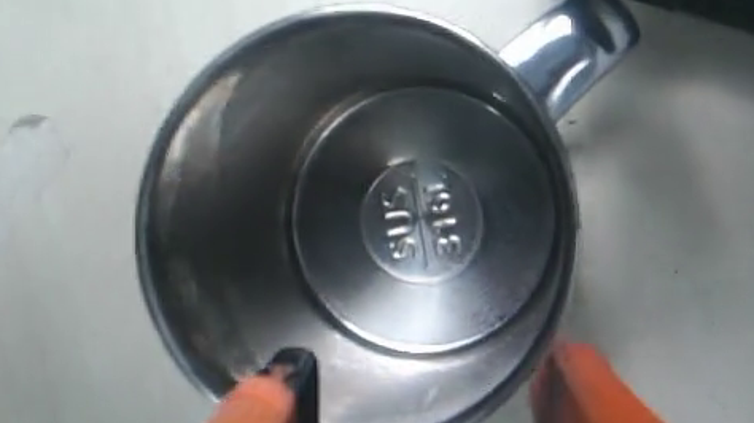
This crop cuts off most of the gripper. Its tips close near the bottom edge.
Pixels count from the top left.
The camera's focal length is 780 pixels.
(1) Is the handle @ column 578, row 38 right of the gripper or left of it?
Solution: right
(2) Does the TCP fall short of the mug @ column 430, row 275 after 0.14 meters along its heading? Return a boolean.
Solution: false
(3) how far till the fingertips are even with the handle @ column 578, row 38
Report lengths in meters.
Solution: 0.072 meters
